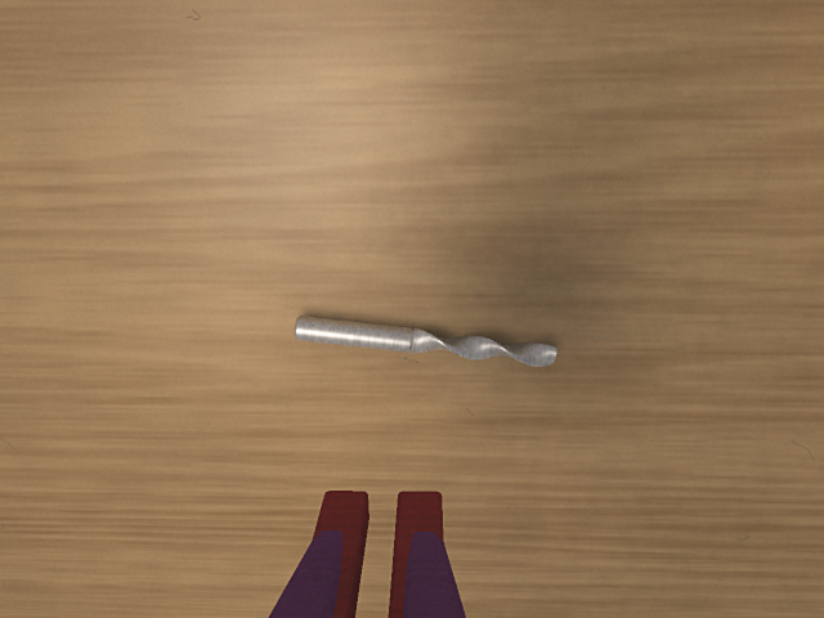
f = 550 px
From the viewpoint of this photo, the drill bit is 215 mm away.
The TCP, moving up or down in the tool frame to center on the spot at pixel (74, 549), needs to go 120 mm down.
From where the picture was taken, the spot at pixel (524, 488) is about 248 mm away.
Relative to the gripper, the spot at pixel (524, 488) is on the right.
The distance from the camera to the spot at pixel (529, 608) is 276 mm.
